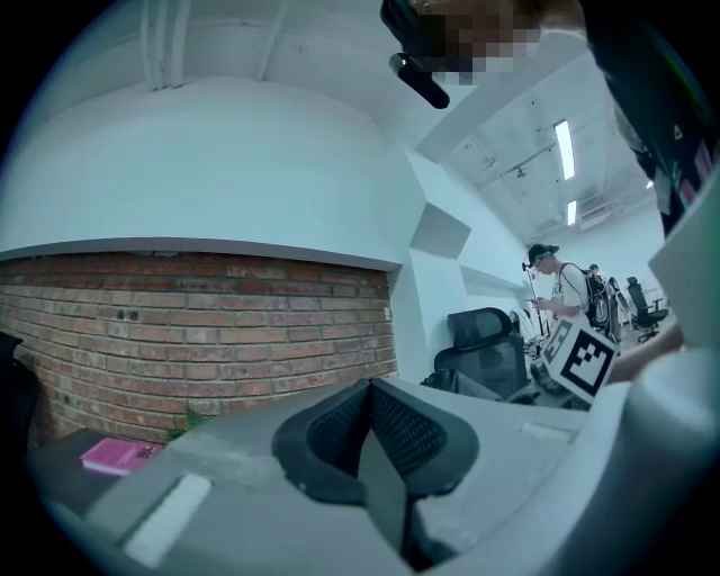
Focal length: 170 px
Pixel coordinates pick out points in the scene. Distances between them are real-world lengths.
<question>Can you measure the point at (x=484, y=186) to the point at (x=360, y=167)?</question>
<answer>approx. 259.1 cm</answer>
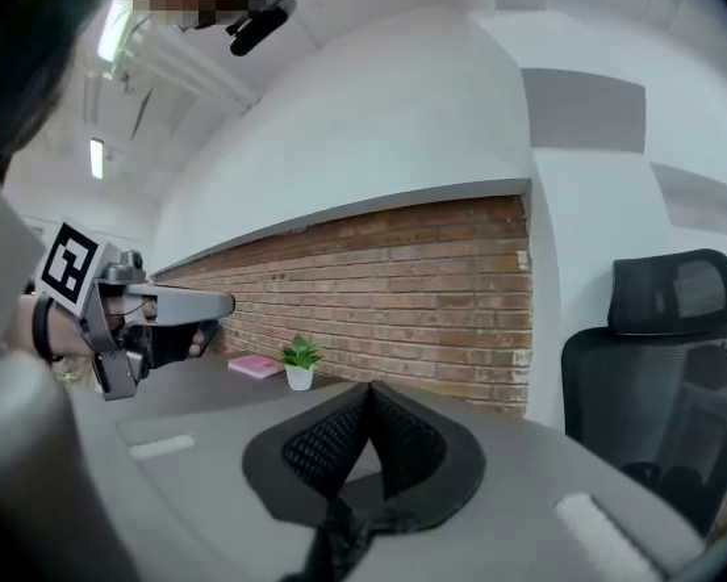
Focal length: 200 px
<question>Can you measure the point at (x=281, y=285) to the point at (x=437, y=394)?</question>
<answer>approx. 85.2 cm</answer>
